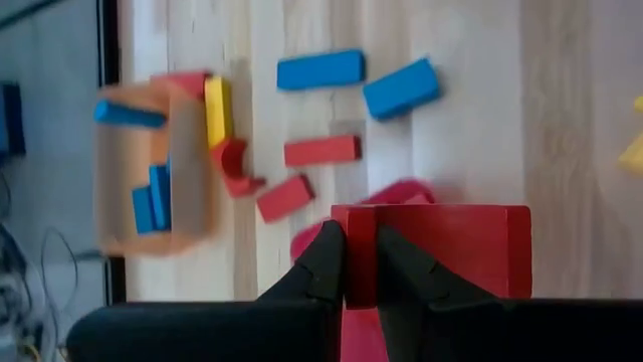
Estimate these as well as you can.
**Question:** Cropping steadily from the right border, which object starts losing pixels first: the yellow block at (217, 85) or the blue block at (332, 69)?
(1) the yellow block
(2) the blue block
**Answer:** (2) the blue block

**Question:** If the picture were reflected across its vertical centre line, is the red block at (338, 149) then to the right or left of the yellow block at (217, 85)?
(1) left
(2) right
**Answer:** (1) left

